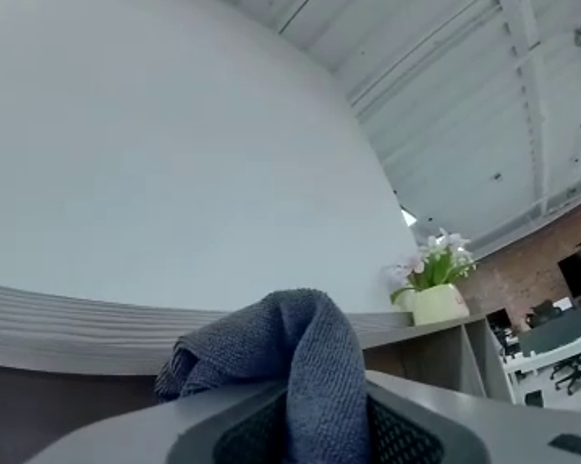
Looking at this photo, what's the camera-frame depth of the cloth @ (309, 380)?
7.6 cm

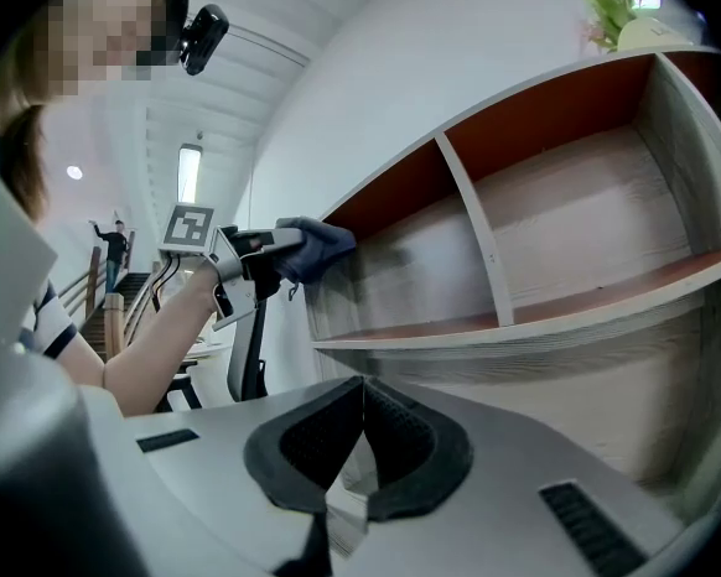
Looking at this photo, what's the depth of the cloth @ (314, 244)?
28.8 cm

